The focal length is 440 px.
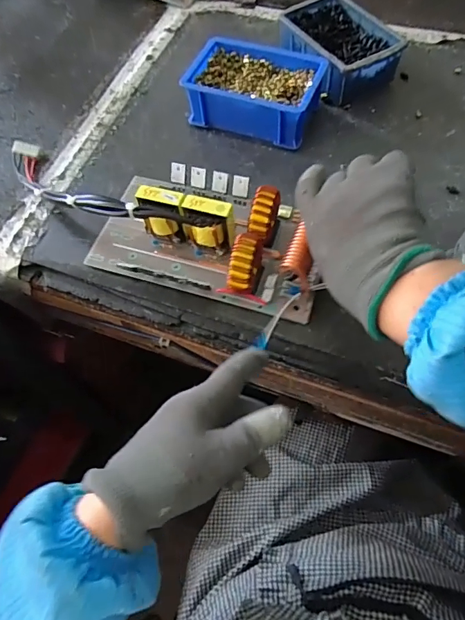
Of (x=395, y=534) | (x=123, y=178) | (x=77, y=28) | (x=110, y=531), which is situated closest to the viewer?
(x=110, y=531)

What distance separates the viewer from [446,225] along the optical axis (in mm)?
449

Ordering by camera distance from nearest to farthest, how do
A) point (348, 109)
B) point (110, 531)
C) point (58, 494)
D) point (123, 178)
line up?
point (110, 531)
point (58, 494)
point (123, 178)
point (348, 109)

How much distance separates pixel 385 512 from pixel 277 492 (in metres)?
0.125

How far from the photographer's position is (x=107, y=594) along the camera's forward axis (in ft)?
0.780

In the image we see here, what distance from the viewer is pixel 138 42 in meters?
0.652

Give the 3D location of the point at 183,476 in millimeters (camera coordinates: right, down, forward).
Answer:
(-29, 100, 264)

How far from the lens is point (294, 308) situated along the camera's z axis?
39.8cm

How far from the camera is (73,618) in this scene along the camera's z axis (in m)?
0.227

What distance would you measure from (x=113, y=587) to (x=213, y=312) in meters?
0.228

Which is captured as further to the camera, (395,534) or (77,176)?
(77,176)

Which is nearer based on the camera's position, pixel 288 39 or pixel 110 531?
pixel 110 531

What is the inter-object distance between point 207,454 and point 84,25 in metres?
0.703

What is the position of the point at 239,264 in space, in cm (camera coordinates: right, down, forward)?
(0.6, -3.8, 37.0)

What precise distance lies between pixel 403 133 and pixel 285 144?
0.470ft

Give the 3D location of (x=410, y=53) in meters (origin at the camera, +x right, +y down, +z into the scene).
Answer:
(0.242, -0.349, 0.594)

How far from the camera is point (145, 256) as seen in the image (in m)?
0.435

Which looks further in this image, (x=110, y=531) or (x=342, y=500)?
(x=342, y=500)

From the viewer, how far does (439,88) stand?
0.555 m

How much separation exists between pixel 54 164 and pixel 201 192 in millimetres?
192

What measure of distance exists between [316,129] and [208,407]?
383 millimetres

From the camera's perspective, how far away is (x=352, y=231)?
1.006ft

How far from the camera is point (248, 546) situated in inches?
17.05
